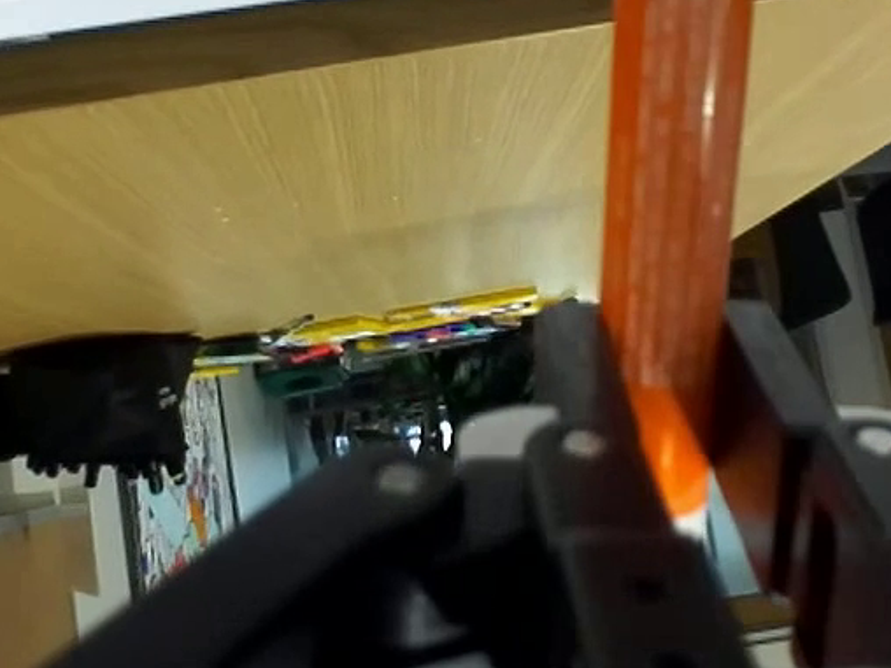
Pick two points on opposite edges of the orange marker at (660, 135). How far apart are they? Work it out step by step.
Real span ≈ 1.5 cm
Opposite edges: (608, 132), (741, 141)
Apparent span = √((741 − 608)² + (141 − 132)²) = 133 px
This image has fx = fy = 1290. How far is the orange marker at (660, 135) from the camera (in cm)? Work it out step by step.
Distance = focal length × real span ÷ apparent span = 1290 × 1.5 ÷ 133 = 14.5 cm
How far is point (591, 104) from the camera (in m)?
0.665
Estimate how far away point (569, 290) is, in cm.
173.7
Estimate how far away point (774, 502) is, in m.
0.144
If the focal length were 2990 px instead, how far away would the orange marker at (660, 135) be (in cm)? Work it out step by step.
Distance = focal length × real span ÷ apparent span = 2990 × 1.5 ÷ 133 = 33.7 cm
